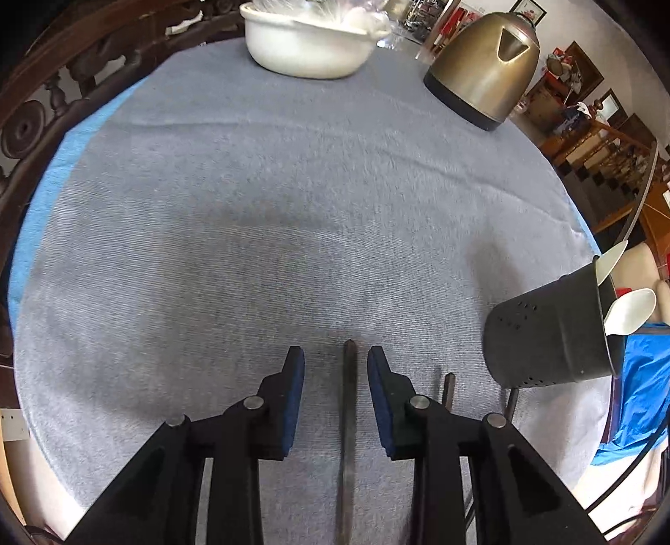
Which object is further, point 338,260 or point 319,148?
point 319,148

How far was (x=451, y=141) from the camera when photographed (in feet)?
0.877

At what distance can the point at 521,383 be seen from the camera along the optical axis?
0.141 metres

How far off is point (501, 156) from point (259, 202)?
361mm

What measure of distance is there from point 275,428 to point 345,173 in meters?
0.175

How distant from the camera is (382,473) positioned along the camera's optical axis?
0.382 ft

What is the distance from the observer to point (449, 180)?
230mm

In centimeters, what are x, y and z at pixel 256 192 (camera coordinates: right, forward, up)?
(-5.2, 16.2, 5.4)

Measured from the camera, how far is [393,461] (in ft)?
0.396

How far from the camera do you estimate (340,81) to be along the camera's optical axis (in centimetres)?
25.6

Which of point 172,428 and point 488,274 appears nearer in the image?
point 172,428

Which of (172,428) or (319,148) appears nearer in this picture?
(172,428)

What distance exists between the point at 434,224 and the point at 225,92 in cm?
23.7

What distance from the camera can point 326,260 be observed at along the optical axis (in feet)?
0.517

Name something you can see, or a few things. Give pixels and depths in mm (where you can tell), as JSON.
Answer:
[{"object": "dark chopstick", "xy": [349, 378], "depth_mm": 134}, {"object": "white bowl", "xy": [307, 48]}, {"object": "brass kettle", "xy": [486, 65]}, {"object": "black utensil holder", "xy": [550, 331], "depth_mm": 112}]

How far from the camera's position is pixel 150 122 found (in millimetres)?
160

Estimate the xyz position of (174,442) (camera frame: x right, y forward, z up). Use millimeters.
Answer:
(-51, 57, -53)

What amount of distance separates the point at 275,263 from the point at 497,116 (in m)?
0.413
